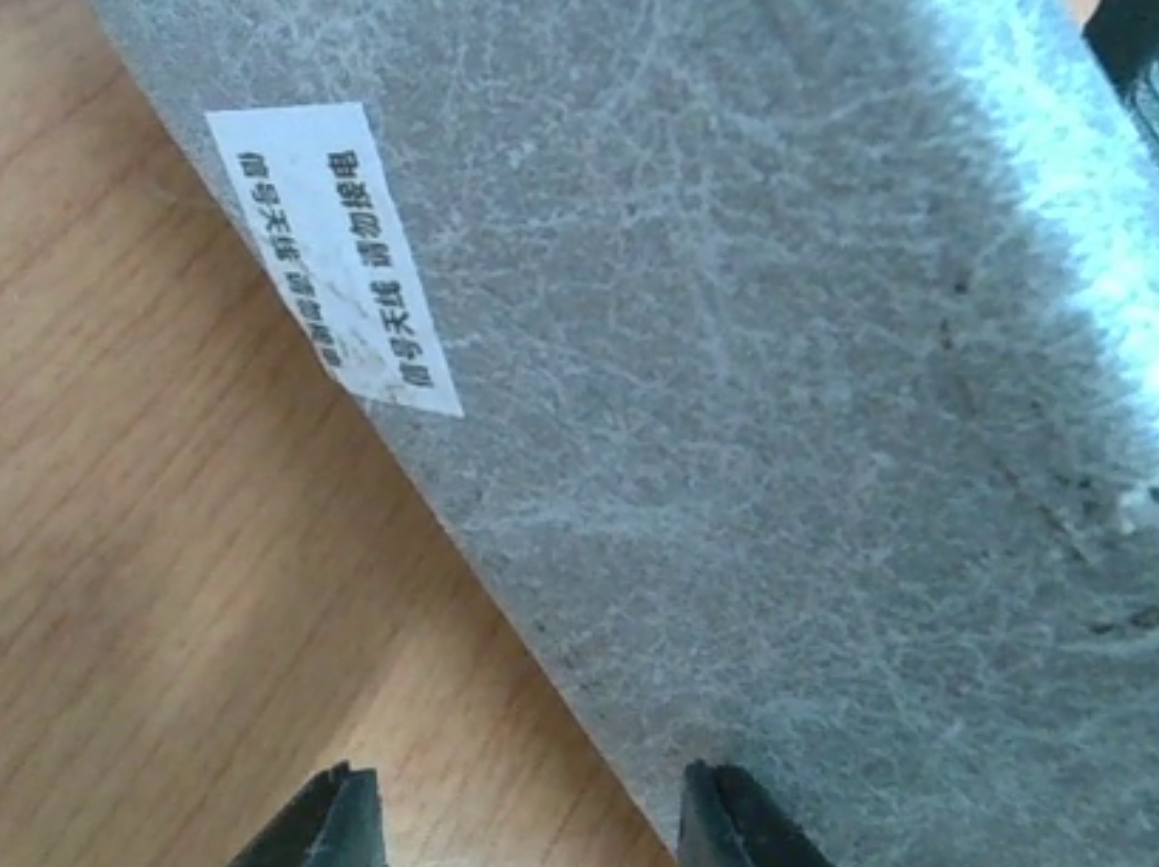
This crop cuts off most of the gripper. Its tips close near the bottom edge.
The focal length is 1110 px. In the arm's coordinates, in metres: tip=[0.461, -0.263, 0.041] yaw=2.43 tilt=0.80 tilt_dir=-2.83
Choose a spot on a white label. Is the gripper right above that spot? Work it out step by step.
White label: at (307, 174)
Going straight down, the gripper lands at: (411, 809)
Gap right in the image: about -0.026 m
Gap up in the image: about 0.052 m
Image right, in the arm's axes = (cos(yaw), sin(yaw)) = (cos(2.43), sin(2.43)) = (-0.757, 0.653)
Image up, in the arm's axes = (-sin(yaw), cos(yaw)) = (-0.653, -0.757)
Move = gap right * image right + gap up * image up = -0.026 * (-0.757, 0.653) + 0.052 * (-0.653, -0.757) = (-0.014, -0.056) m
Goal = tip + move = (0.461, -0.263) + (-0.014, -0.056) = (0.447, -0.319) m
Length of the move = sqrt((-0.014)^2 + (-0.056)^2) = 0.058 m
Lined up (within 0.02 m)? 0.058 >= 0.02, so no
